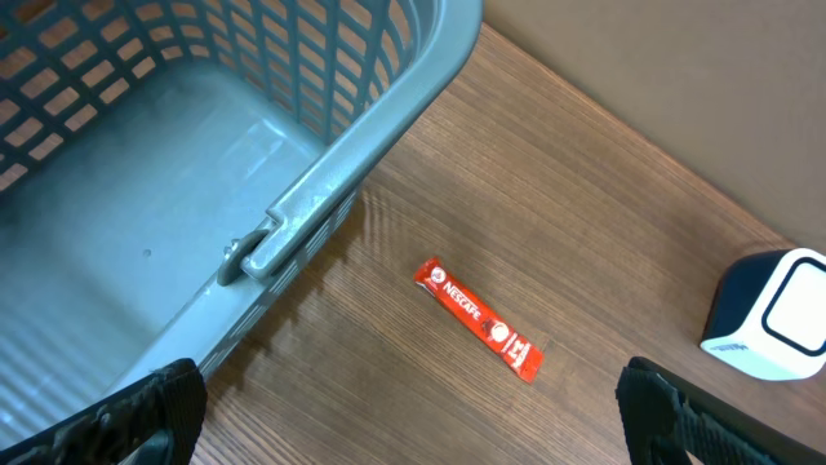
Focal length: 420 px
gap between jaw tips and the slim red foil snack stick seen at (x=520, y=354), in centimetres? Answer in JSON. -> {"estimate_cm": 35.2}
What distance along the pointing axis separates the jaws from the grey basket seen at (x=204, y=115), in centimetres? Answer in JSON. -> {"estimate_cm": 34.2}
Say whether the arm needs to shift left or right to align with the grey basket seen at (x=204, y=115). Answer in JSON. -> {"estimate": "left"}
